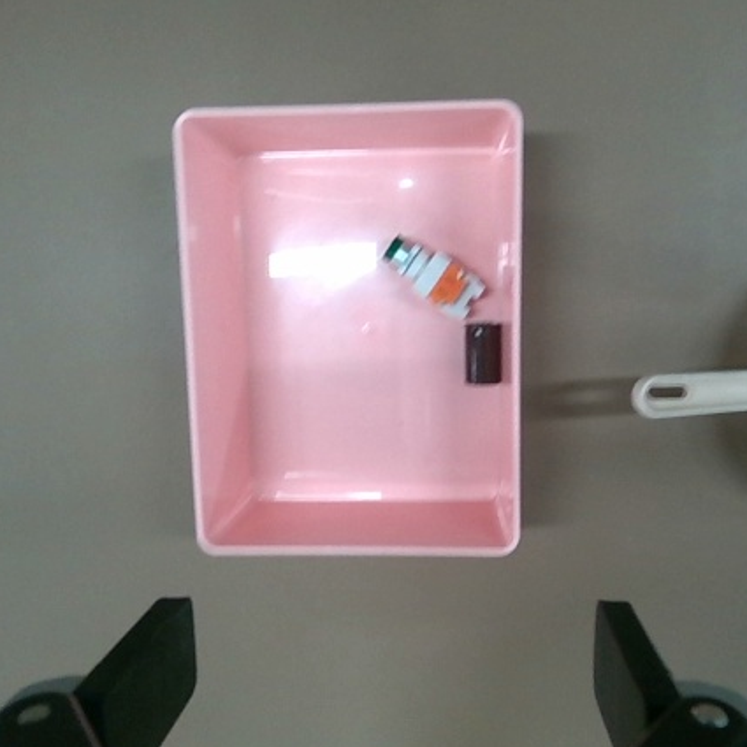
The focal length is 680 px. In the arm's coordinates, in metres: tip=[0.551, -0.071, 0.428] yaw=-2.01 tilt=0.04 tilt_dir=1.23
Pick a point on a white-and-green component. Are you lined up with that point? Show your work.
White-and-green component: at (433, 276)
Going straight down, the gripper lands at: (445, 410)
Gap right in the image ≈ -0.007 m
Gap up in the image ≈ 0.113 m
Image right, in the arm's axes = (cos(yaw), sin(yaw)) = (cos(-2.01), sin(-2.01)) = (-0.425, -0.905)
Image up, in the arm's axes = (-sin(yaw), cos(yaw)) = (0.905, -0.425)
Move = gap right × image right + gap up × image up = -0.007 × (-0.425, -0.905) + 0.113 × (0.905, -0.425) = (0.105, -0.042) m
Target = tip + move = (0.551, -0.071) + (0.105, -0.042) = (0.656, -0.113) m
Distance to move = √(0.105² + (-0.042)²) = 0.113 m
Lined up (within 0.02 m)? 0.113 ≥ 0.02, so no
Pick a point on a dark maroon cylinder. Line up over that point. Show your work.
Dark maroon cylinder: at (482, 352)
Going straight down, the gripper lands at: (445, 410)
Gap right in the image ≈ 0.032 m
Gap up in the image ≈ 0.050 m
Image right, in the arm's axes = (cos(yaw), sin(yaw)) = (cos(-2.01), sin(-2.01)) = (-0.425, -0.905)
Image up, in the arm's axes = (-sin(yaw), cos(yaw)) = (0.905, -0.425)
Move = gap right × image right + gap up × image up = 0.032 × (-0.425, -0.905) + 0.050 × (0.905, -0.425) = (0.032, -0.050) m
Target = tip + move = (0.551, -0.071) + (0.032, -0.050) = (0.583, -0.121) m
Distance to move = √(0.032² + (-0.050)²) = 0.059 m
Lined up already (within 0.02 m)? 0.059 ≥ 0.02, so no
